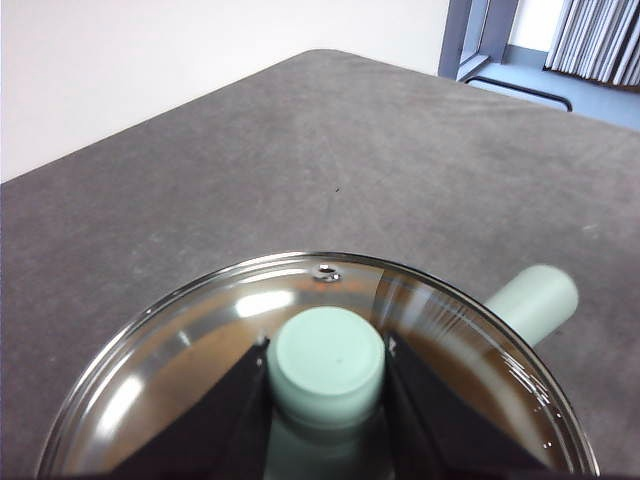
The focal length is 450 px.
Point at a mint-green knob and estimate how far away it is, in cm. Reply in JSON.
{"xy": [325, 357], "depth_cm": 11.3}
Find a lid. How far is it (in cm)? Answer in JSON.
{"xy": [172, 354], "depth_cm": 16.8}
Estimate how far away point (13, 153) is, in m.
0.484
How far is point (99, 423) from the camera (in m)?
0.148
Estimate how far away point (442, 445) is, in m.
0.073
